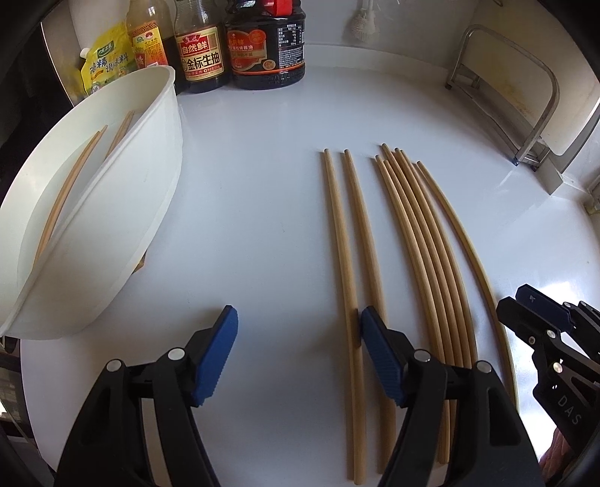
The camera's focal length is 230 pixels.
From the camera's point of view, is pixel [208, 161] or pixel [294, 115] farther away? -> pixel [294, 115]
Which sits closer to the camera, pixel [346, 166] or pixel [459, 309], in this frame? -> pixel [459, 309]
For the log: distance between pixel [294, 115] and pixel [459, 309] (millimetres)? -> approx. 225 mm
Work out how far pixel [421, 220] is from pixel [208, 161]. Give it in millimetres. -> approx. 177 mm
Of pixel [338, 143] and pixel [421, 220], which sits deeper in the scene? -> pixel [338, 143]
